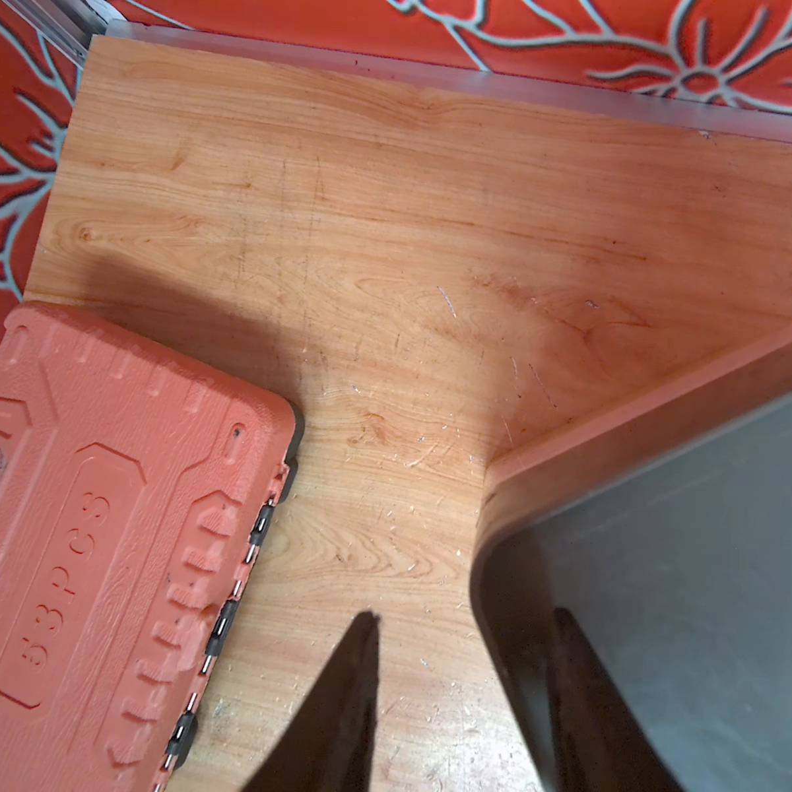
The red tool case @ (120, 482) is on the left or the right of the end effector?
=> left
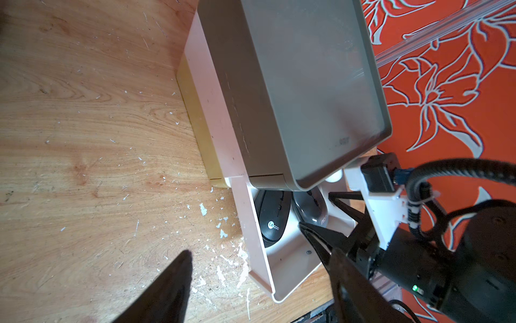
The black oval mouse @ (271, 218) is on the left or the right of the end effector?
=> right
